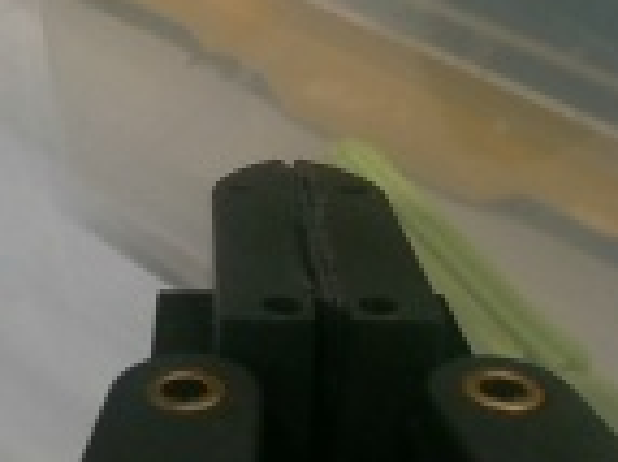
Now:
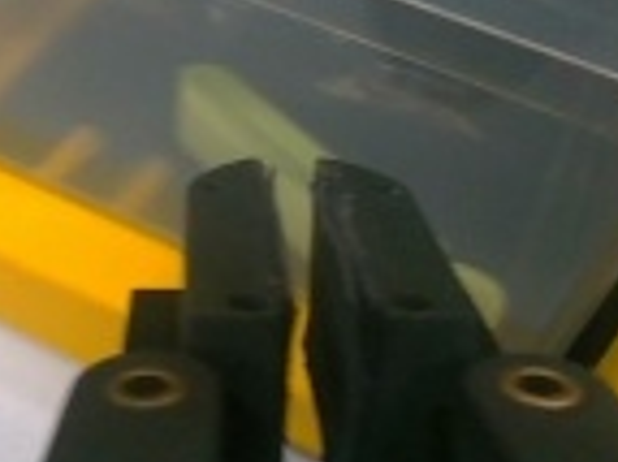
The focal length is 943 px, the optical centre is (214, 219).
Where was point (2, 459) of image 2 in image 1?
hidden
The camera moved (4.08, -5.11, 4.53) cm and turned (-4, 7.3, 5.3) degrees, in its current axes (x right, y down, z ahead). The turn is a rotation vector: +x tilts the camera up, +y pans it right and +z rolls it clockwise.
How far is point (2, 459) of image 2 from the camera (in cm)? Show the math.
In image 1: hidden, so can't triangulate
Estimated depth ≈ 15.3 cm
